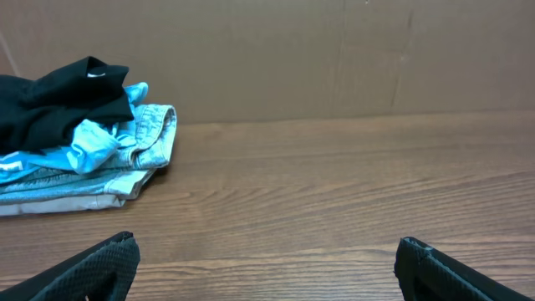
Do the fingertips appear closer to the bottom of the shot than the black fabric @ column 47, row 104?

Yes.

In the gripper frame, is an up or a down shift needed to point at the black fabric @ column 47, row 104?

Move down.

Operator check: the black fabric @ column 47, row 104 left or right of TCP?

Left.

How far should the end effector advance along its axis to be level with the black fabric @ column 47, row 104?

10.7 inches ahead.

